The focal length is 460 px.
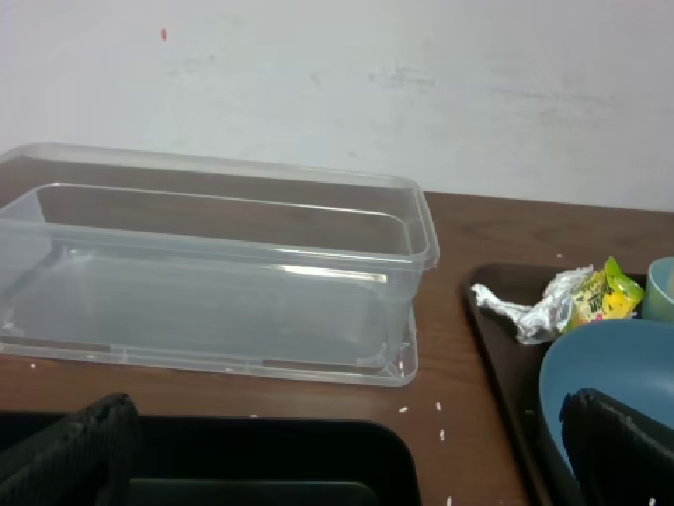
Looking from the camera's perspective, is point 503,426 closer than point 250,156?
Yes

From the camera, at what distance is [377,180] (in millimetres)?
378

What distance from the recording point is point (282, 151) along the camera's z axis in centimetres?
58.2

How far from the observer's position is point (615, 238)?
1.763 feet

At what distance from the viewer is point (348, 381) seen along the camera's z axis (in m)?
0.310

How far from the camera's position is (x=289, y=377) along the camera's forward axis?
0.310 meters

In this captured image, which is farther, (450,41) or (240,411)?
(450,41)

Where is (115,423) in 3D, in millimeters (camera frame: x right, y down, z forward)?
(-42, 33, 88)

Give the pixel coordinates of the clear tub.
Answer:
(177, 267)

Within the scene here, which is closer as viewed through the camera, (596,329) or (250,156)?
(596,329)

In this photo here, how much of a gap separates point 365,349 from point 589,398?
9.55 inches

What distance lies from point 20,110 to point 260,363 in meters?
0.470

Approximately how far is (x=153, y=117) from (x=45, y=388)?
367 millimetres

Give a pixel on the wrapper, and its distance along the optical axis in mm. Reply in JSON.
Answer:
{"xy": [565, 304], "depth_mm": 336}

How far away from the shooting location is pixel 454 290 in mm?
417

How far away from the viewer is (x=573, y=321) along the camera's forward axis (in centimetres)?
33.1

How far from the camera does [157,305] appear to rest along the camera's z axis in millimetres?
301

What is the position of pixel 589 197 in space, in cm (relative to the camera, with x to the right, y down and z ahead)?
(35.2, -7.8, 62.5)

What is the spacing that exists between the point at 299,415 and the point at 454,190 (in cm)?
42.0
